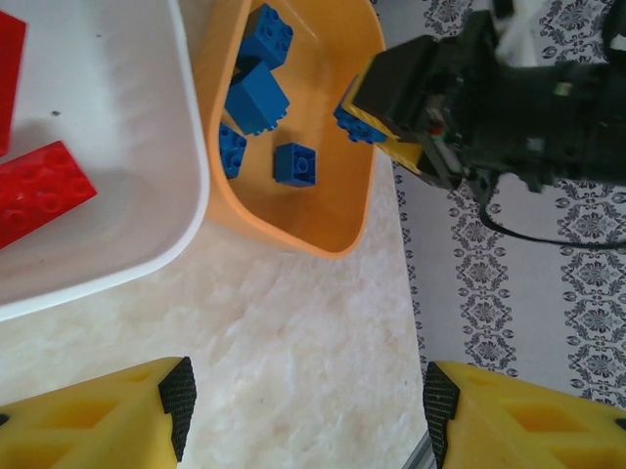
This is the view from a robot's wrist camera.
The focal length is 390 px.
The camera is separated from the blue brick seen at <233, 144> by 11 inches.
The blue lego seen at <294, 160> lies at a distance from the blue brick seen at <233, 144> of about 3 inches.
